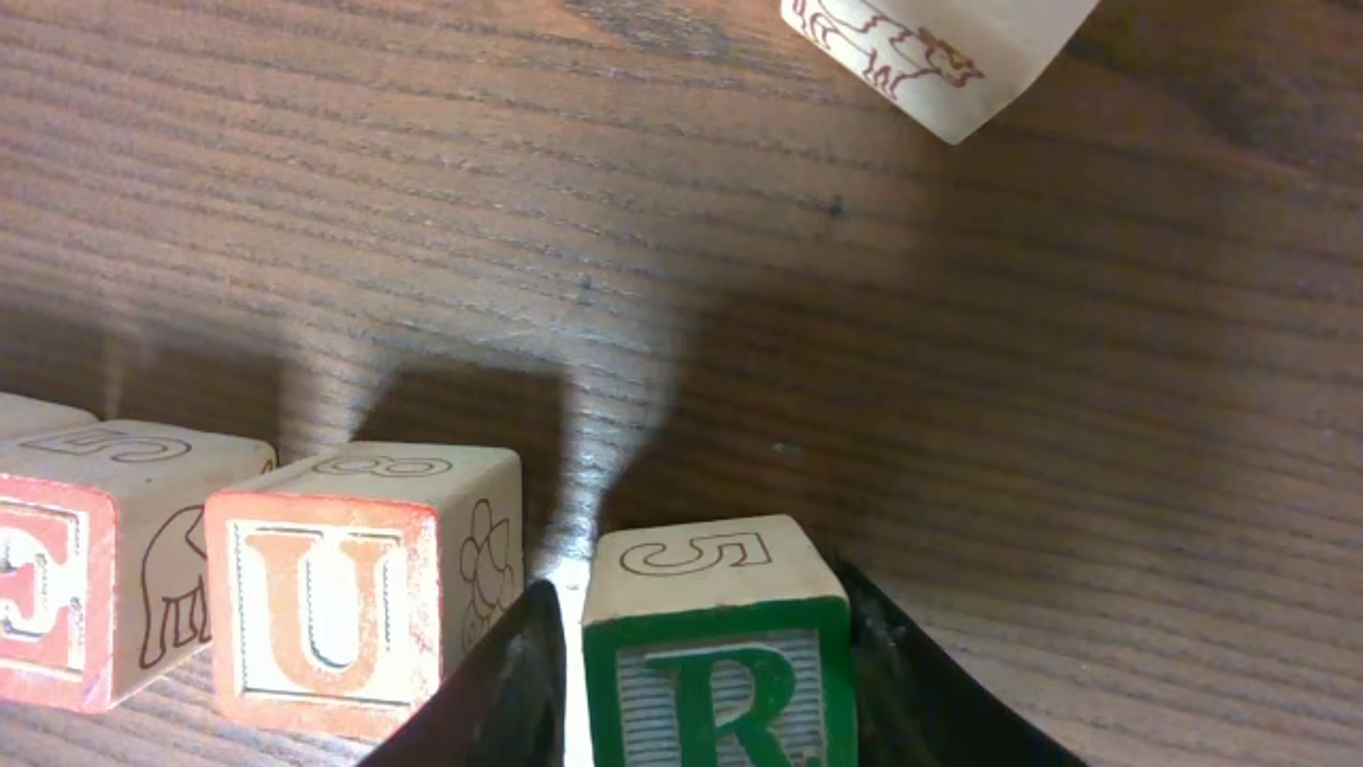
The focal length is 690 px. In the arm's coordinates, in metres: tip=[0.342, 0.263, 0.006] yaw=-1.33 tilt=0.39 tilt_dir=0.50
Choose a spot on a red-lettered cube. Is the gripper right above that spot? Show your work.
Red-lettered cube: pixel (107, 486)
Spot straight below the gripper: (673, 634)
Error right in the picture: about -0.069 m
Error up in the picture: about 0.021 m
Picture right, in the arm's axes = (cos(yaw), sin(yaw)) = (cos(-1.33), sin(-1.33)) = (0.238, -0.971)
Picture up, in the arm's axes = (-sin(yaw), cos(yaw)) = (0.971, 0.238)
Move = error right * picture right + error up * picture up = -0.069 * (0.238, -0.971) + 0.021 * (0.971, 0.238) = (0.004, 0.072) m
Target = tip + move = (0.342, 0.263) + (0.004, 0.072) = (0.346, 0.335) m
Length of the move = sqrt(0.004^2 + 0.072^2) = 0.072 m
Lined up (within 0.02 m)? 0.072 >= 0.02, so no
